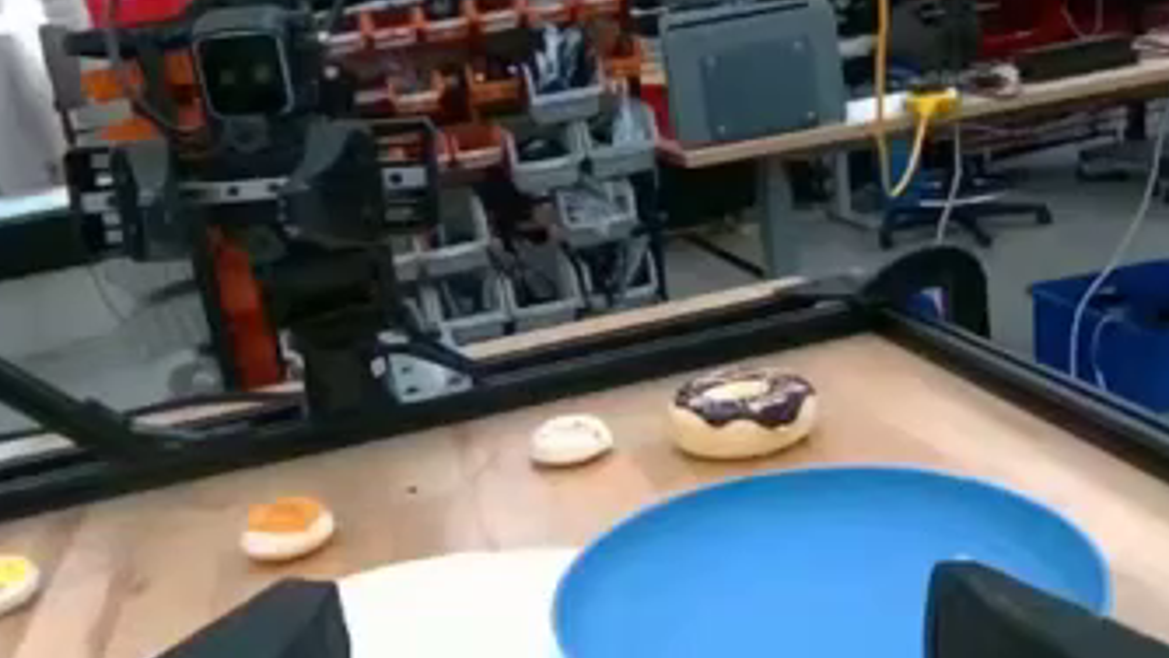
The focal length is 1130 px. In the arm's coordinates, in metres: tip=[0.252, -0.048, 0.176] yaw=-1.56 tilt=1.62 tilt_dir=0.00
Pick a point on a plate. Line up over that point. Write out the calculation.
Plate: at (743, 600)
Spot straight below the gripper: below the image
Offset right in the image ≈ 0.047 m
Offset up in the image ≈ 0.309 m
Image right, in the arm's axes = (cos(yaw), sin(yaw)) = (cos(-1.56), sin(-1.56)) = (0.011, -1.000)
Image up, in the arm's axes = (-sin(yaw), cos(yaw)) = (1.000, 0.011)
Move = offset right × image right + offset up × image up = 0.047 × (0.011, -1.000) + 0.309 × (1.000, 0.011) = (0.310, -0.044) m
New position = tip + move = (0.252, -0.048) + (0.310, -0.044) = (0.562, -0.092) m
Distance to move = √(0.310² + (-0.044)²) = 0.313 m
Lined up before the move (within 0.02 m)? 0.313 ≥ 0.02, so no
